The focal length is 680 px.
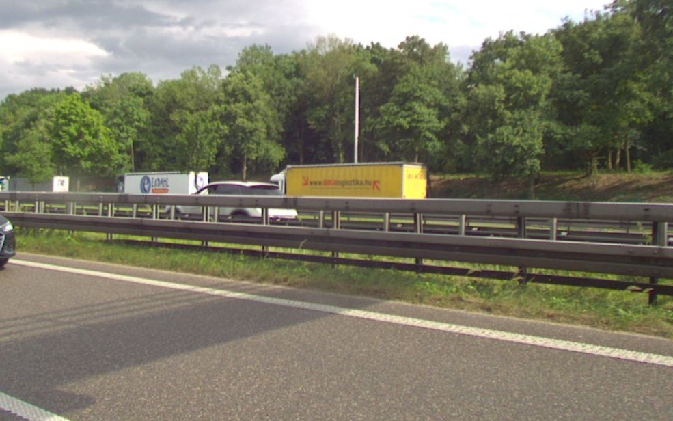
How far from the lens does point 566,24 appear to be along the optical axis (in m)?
57.4

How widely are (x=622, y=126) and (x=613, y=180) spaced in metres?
10.4

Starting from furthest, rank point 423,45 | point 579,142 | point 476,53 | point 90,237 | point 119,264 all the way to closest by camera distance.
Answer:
point 423,45
point 476,53
point 579,142
point 90,237
point 119,264

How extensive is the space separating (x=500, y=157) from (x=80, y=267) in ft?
136

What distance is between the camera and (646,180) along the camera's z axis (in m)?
55.6

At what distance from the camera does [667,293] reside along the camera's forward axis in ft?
24.4

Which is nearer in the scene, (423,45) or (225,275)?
(225,275)

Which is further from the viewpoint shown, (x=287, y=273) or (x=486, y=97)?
(x=486, y=97)

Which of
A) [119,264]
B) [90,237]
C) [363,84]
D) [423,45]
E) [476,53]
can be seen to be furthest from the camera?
[363,84]

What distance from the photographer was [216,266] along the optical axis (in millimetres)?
10087

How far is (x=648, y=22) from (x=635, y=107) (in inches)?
318

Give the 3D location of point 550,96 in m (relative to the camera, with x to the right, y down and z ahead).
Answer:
(16.34, -8.59, 54.55)

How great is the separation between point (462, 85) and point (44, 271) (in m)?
57.2

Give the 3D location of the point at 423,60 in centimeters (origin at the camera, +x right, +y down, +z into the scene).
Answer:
(837, -1429, 6750)

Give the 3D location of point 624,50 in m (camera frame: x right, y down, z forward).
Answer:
(22.11, -12.18, 55.28)

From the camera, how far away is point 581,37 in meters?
56.6

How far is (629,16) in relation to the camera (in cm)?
5902

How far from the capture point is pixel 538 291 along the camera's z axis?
8.19 metres

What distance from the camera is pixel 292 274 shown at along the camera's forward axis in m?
9.48

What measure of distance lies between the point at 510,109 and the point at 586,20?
12.4 meters

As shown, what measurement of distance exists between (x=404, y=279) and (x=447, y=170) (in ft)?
231

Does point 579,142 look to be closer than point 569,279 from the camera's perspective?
No

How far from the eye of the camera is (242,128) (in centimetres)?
7215
